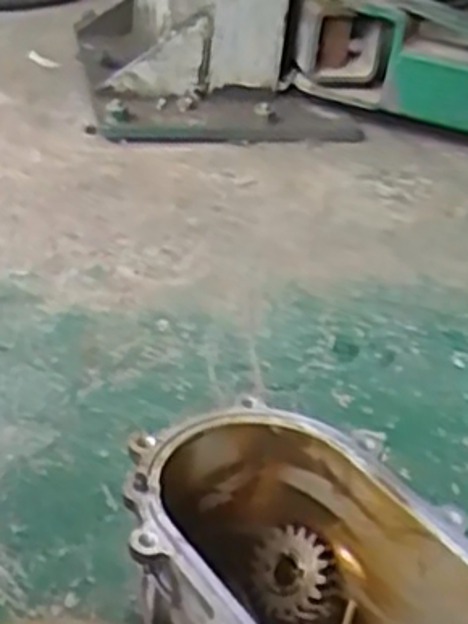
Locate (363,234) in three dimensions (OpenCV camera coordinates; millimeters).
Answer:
(144, -86, 1056)

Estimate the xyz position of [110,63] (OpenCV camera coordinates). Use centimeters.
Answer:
(-17.5, -35.2, 132.1)

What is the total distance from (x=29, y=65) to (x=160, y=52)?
9.09 inches

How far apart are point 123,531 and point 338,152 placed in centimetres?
72.2

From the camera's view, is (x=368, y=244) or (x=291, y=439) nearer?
(x=291, y=439)

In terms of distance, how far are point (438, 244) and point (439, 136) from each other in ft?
0.794

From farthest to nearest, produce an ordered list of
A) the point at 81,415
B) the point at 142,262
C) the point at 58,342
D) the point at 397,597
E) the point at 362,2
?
1. the point at 362,2
2. the point at 142,262
3. the point at 58,342
4. the point at 81,415
5. the point at 397,597

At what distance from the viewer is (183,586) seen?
0.485 meters

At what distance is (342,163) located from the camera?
1.236m

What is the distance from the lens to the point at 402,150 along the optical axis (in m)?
1.245

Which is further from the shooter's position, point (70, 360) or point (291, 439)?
point (70, 360)

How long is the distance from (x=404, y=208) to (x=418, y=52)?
9.13 inches

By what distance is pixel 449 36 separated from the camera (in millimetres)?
1172

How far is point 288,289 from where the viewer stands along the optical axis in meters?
0.952

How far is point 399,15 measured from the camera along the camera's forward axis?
45.82 inches

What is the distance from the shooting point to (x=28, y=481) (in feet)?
2.315

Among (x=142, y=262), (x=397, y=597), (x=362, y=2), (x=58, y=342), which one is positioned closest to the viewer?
(x=397, y=597)

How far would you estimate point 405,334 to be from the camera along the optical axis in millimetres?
892

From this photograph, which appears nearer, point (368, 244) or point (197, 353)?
point (197, 353)

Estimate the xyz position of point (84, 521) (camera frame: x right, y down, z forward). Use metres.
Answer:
(-0.106, 0.148, 0.665)

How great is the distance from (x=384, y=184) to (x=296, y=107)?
0.670 feet

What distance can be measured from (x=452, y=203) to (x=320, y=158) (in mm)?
170

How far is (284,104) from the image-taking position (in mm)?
1294
